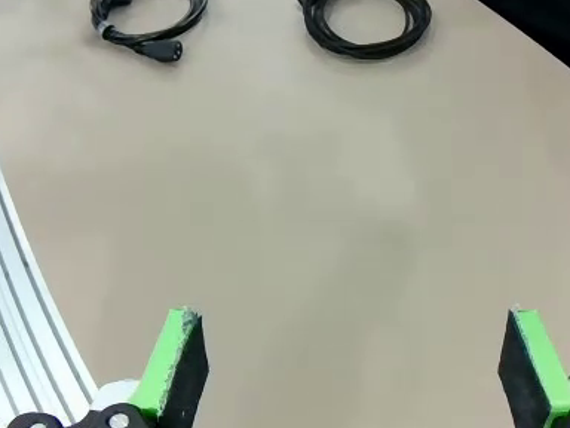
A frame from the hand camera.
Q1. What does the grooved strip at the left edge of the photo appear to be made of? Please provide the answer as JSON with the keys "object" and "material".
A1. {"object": "grooved strip", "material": "metal"}

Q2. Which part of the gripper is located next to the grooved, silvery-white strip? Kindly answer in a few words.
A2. The left gripper finger

Q3. What's the range from the camera to the surface at (297,323) in cm? Digits only.
A3. 42.0

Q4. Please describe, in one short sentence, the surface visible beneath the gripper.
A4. It is a plain, smooth, beige surface.

